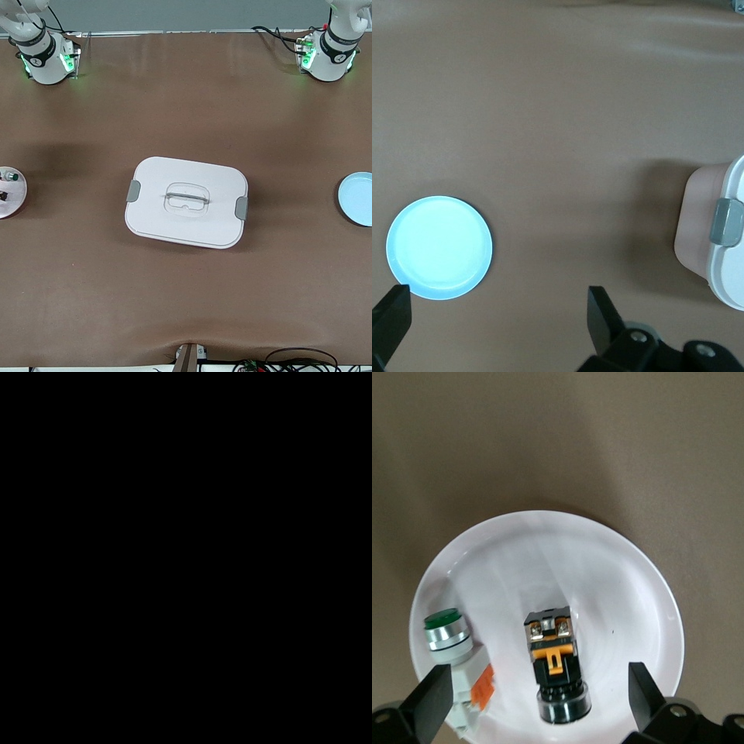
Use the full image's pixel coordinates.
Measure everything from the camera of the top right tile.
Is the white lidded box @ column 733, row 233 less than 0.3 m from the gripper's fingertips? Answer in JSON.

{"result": false}

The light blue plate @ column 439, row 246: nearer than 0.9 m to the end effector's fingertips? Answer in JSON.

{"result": true}

